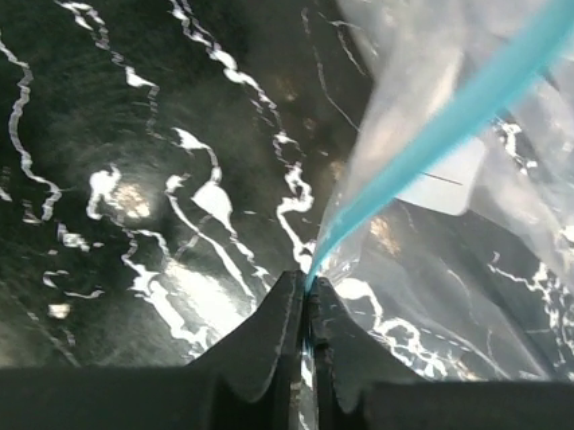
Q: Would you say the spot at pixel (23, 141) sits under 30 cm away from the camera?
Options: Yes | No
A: Yes
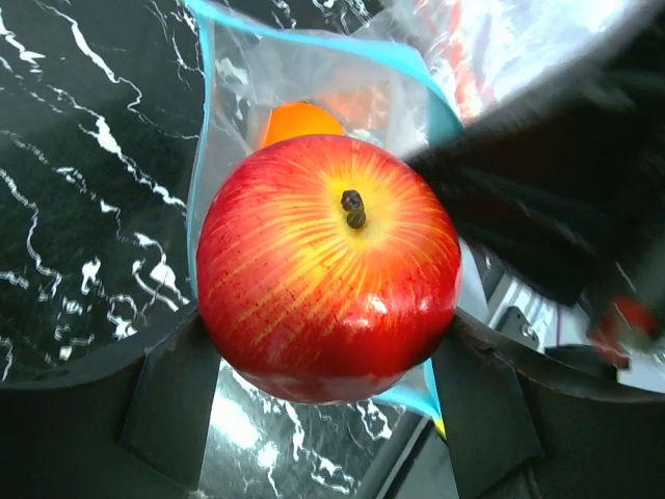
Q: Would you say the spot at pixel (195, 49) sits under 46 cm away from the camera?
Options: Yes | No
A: Yes
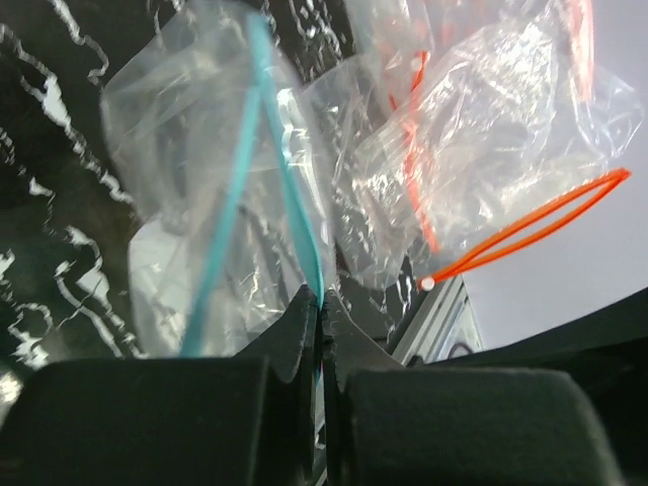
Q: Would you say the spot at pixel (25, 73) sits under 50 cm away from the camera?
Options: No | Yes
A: Yes
